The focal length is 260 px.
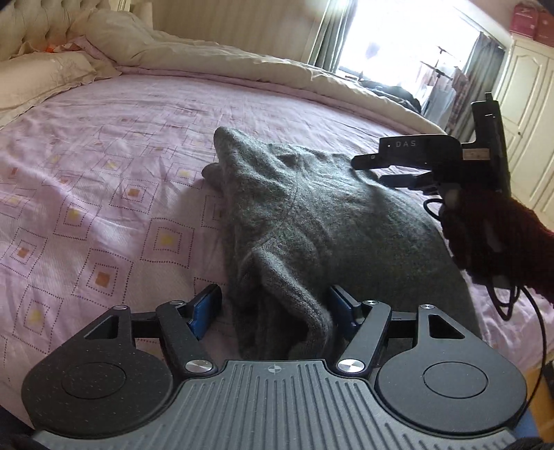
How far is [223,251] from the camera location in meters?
0.169

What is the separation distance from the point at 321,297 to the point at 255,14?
2.361 m

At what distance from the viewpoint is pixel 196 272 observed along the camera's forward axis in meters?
0.152

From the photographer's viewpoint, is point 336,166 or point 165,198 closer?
point 165,198

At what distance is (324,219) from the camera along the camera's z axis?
0.164 meters

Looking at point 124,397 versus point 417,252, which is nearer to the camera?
point 124,397

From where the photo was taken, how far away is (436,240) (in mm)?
184

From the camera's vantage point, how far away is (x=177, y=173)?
22.0 cm

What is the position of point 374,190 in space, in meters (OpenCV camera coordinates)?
(0.090, -0.037, 0.220)

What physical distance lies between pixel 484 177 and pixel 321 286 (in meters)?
0.173

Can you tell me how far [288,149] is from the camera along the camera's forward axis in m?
0.241

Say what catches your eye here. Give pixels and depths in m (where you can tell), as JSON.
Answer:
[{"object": "pink patterned bed sheet", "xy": [103, 172], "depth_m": 0.194}, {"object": "beige duvet", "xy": [207, 59], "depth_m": 0.649}, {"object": "dark grey knitted garment", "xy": [311, 221], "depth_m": 0.159}, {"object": "window", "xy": [397, 42]}, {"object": "black cable", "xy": [542, 330]}]

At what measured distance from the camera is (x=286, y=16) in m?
1.573

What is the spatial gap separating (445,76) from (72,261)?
2.802 m

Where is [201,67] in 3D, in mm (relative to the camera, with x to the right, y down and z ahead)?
(-224, -504, 657)

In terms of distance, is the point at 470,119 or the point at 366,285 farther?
the point at 470,119

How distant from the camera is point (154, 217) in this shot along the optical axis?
175 millimetres

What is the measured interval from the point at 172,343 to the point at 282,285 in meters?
0.057
